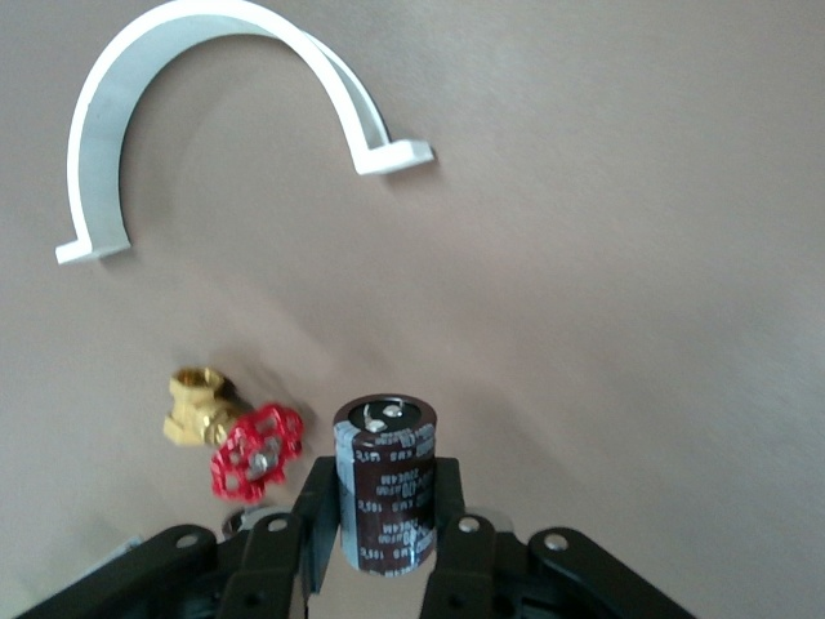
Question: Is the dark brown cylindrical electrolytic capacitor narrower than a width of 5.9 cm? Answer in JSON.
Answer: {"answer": true}

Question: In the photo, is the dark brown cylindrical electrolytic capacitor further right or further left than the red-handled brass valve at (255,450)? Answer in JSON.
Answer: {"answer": "right"}

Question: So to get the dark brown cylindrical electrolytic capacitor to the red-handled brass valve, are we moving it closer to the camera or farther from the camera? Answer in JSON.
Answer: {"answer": "farther"}

